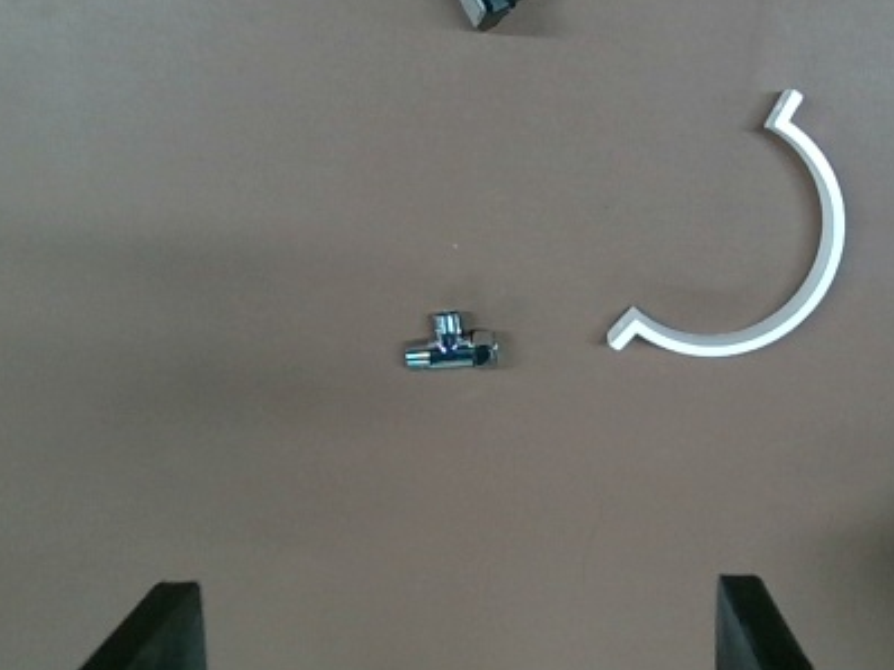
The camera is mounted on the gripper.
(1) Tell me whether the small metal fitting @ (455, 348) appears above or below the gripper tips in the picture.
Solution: Above
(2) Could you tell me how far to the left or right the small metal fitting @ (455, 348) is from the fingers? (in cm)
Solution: Left 3.2 cm
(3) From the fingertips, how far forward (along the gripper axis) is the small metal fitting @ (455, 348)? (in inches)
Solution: 15.7 in
